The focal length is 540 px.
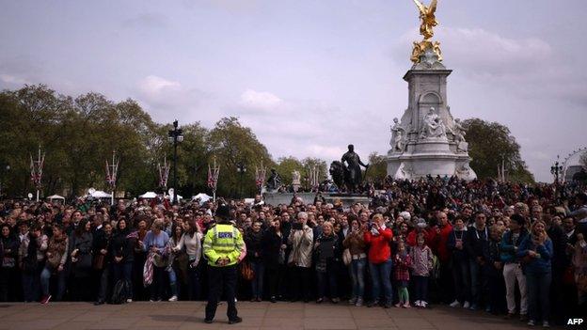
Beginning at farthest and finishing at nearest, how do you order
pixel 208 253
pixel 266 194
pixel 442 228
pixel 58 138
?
pixel 58 138 → pixel 266 194 → pixel 442 228 → pixel 208 253

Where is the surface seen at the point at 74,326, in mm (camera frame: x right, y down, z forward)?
(-3700, 2737, 9094)

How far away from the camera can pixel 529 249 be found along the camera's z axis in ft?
30.0

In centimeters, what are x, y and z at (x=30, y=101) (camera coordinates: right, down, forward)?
(-2892, -704, 5912)

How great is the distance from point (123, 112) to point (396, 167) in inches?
1528

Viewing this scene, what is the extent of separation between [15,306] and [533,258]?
399 inches

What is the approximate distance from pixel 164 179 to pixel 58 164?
12.9 meters

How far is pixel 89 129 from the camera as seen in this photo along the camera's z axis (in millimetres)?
63219

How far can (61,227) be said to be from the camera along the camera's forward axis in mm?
12281

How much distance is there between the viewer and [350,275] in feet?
38.3

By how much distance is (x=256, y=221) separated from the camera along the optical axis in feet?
40.4

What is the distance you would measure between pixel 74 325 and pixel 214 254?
267 cm

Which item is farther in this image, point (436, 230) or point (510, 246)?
point (436, 230)

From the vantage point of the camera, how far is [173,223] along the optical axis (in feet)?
40.2

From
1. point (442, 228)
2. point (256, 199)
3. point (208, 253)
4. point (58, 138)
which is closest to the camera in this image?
point (208, 253)

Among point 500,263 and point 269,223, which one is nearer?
point 500,263

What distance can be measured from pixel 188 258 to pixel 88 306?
2.21 metres

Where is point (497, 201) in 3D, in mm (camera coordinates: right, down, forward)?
(9826, 1770, 25938)

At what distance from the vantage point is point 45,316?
32.9 feet

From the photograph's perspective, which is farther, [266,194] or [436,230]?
[266,194]

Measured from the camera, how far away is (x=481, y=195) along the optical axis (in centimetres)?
3391

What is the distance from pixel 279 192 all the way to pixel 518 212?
26.2 m

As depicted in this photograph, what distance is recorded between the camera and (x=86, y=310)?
10.5 meters
